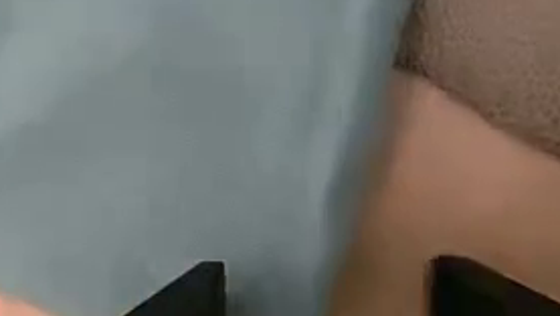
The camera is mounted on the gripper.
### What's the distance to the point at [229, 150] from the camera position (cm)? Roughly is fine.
12 centimeters

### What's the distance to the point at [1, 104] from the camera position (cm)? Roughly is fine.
14 centimeters

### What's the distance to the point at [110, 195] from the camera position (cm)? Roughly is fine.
13 centimeters

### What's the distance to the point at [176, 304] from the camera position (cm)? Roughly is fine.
8 centimeters

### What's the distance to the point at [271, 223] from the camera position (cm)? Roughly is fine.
12 centimeters

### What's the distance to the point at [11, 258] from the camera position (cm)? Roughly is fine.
14 centimeters

